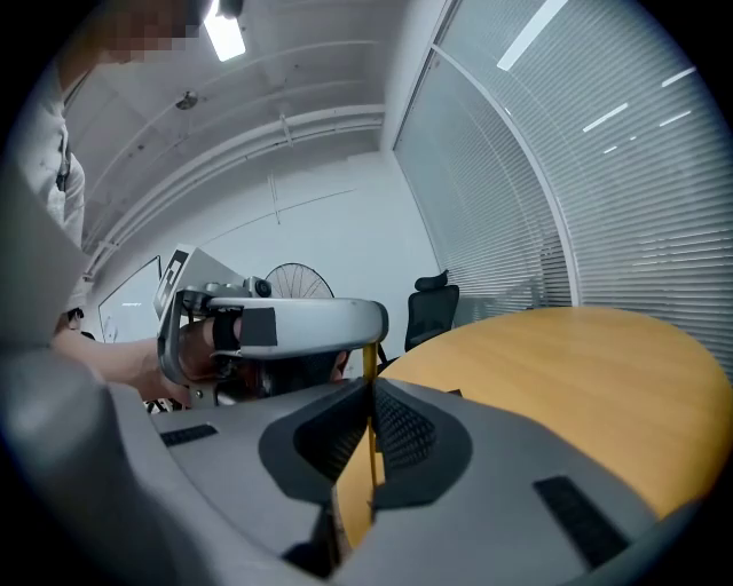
point-to-point distance the point at x=404, y=175–the thin yellow strip at x=369, y=357 = 1.9 meters.
point-to-point distance the point at x=273, y=315–the point at x=395, y=185 = 2.0 meters.
point-to-point distance the point at x=307, y=200–the point at x=441, y=284 = 1.5 meters.
point-to-point distance the point at x=314, y=258–the point at x=305, y=345 = 1.7 meters.
the point at x=314, y=258 z-depth = 1.6 meters.
how much farther the point at x=404, y=175 is than the point at x=305, y=345 = 1.4 meters.
more remote of the thin yellow strip at x=369, y=357 and the point at x=307, y=200 = The point at x=307, y=200.
